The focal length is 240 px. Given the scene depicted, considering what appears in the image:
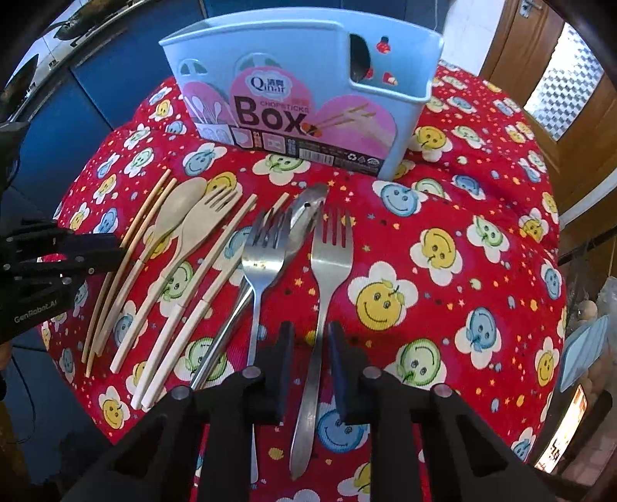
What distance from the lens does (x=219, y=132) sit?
0.167 metres

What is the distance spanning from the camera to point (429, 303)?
0.126m

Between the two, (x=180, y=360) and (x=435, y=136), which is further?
(x=435, y=136)

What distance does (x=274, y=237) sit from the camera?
5.26 inches

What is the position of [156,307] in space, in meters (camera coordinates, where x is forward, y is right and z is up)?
(0.136, -0.105, -0.027)

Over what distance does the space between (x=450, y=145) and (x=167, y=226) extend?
9.62 inches

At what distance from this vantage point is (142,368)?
12.4 cm

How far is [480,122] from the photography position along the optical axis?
0.582ft

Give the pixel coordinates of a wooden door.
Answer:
(570, 127)

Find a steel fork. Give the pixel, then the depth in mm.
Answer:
(329, 255), 133 mm

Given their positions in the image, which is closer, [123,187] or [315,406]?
[315,406]

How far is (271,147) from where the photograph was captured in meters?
0.166

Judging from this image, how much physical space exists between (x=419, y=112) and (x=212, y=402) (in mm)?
171

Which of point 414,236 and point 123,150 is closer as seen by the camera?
point 414,236

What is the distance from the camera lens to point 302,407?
11.3 cm

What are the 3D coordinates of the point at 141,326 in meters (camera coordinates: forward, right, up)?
(0.132, -0.118, -0.041)

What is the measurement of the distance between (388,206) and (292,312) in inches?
3.61

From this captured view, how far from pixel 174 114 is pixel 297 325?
0.299 m

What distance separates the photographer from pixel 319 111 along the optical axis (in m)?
0.122
